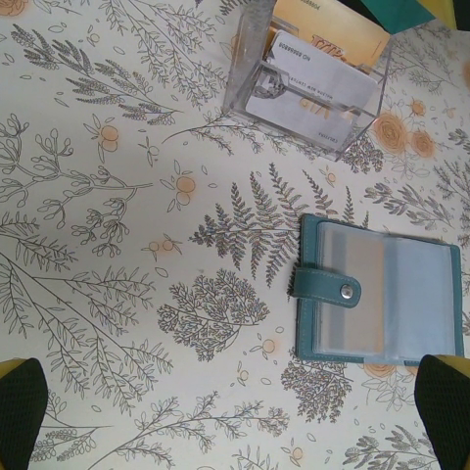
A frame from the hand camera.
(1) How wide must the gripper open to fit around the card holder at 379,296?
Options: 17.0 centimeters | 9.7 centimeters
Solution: 9.7 centimeters
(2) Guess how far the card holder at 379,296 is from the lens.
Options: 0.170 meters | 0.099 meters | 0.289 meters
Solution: 0.289 meters
